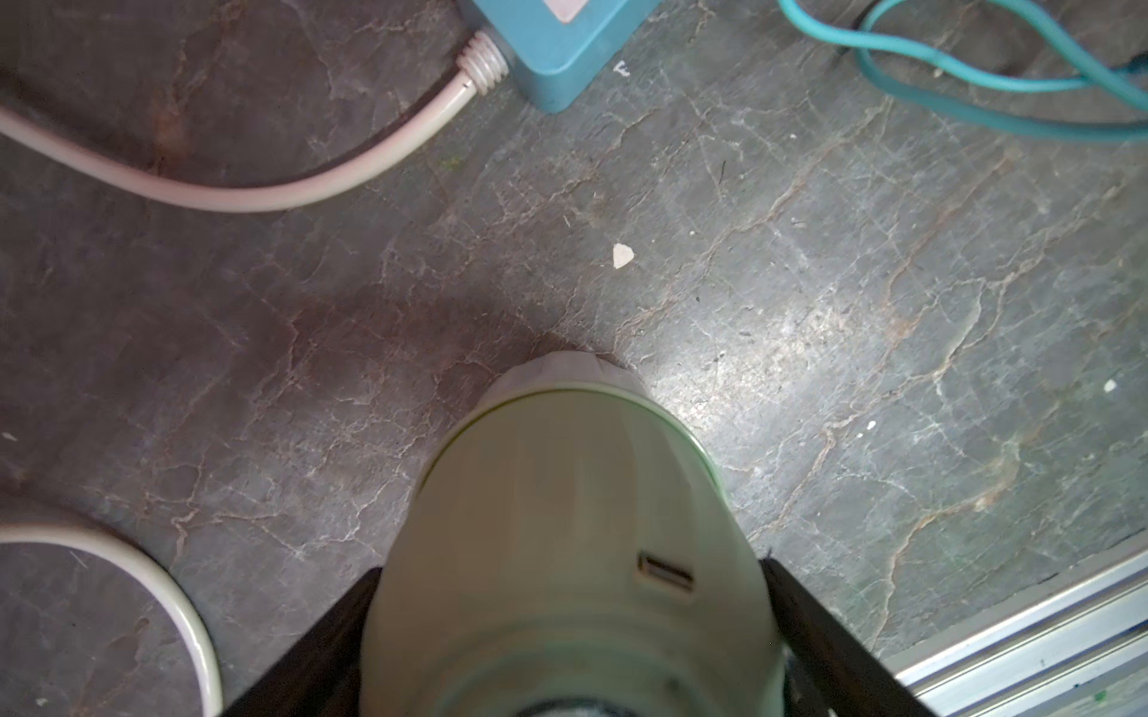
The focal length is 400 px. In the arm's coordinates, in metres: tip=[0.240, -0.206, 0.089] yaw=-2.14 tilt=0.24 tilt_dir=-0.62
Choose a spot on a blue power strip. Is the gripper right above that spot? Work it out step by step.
Blue power strip: pixel (556, 38)
Where the gripper would land: (567, 437)
Offset right in the image ≈ -0.003 m
Offset up in the image ≈ 0.127 m
Image right, in the arm's axes = (cos(yaw), sin(yaw)) = (cos(-2.14), sin(-2.14)) = (-0.539, -0.842)
Image up, in the arm's axes = (-sin(yaw), cos(yaw)) = (0.842, -0.539)
Move = offset right × image right + offset up × image up = -0.003 × (-0.539, -0.842) + 0.127 × (0.842, -0.539) = (0.109, -0.066) m
Goal = tip + move = (0.240, -0.206) + (0.109, -0.066) = (0.349, -0.272) m
Length of the move = √(0.109² + (-0.066)²) = 0.127 m
Lined up (within 0.02 m)? 0.127 ≥ 0.02, so no
